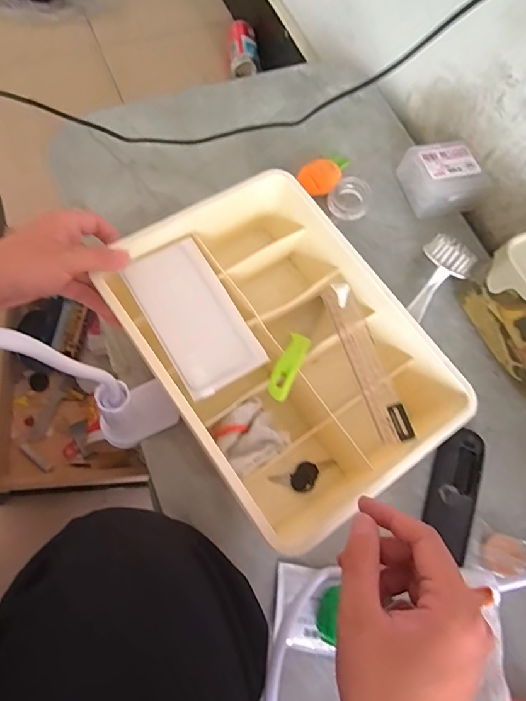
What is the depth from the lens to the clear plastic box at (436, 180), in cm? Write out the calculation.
Edge pixels: (397, 178), (488, 179)
Actual size across the view ≈ 11.9 cm
Size in pixels = sqrt((488 - 397)^2 + (179 - 178)^2) = 91 px
Focal length ≈ 460 px
Distance from the camera = focal length * actual size / size in pixels = 460 * 11.9 / 91 = 60.2 cm
